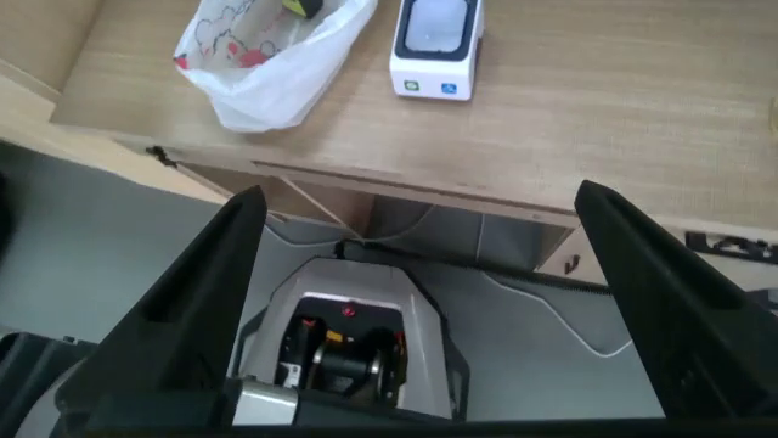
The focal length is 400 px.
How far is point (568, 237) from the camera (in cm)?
64.3
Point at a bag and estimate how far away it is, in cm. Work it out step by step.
Position in the image: (298, 52)
Endpoints: (178, 66), (340, 66)
Apparent span = 340 − 178 = 162 px
True span ≈ 19.5 cm
Depth = focal length × true span ÷ apparent span = 400 × 19.5 ÷ 162 = 48.1 cm
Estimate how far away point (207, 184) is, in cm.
102.1
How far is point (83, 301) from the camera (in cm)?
139.7
